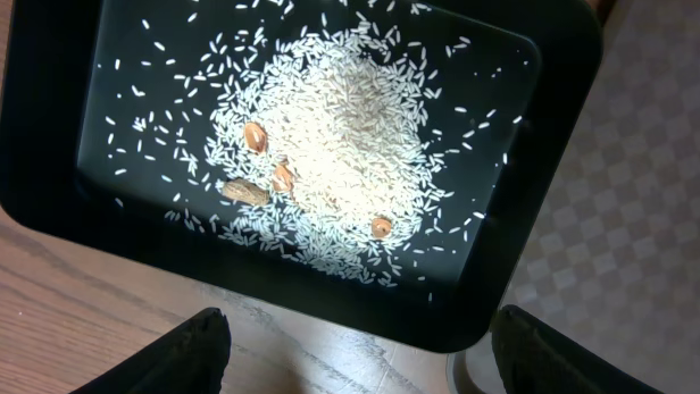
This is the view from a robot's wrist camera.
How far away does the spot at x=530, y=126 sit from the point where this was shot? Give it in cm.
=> 20.4 cm.
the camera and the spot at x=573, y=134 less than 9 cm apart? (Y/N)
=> N.
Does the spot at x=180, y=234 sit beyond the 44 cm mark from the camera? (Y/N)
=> N.
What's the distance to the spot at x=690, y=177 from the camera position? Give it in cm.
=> 20.8 cm.
